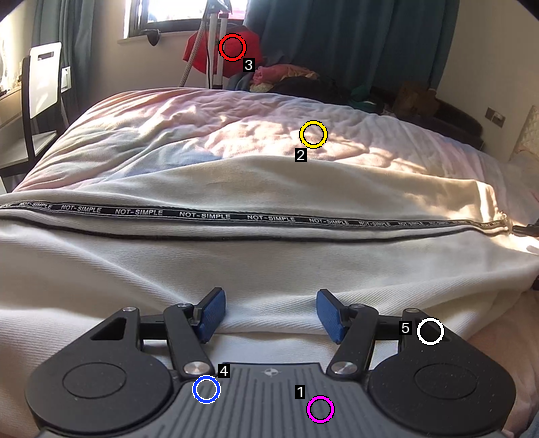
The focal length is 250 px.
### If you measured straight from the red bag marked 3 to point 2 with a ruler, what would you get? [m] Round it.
0.99 m.

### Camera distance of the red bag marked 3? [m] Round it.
1.03 m.

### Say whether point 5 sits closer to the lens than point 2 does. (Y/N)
Y.

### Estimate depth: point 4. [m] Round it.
0.05 m.

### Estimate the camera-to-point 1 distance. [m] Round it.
0.05 m.

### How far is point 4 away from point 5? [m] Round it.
0.08 m.

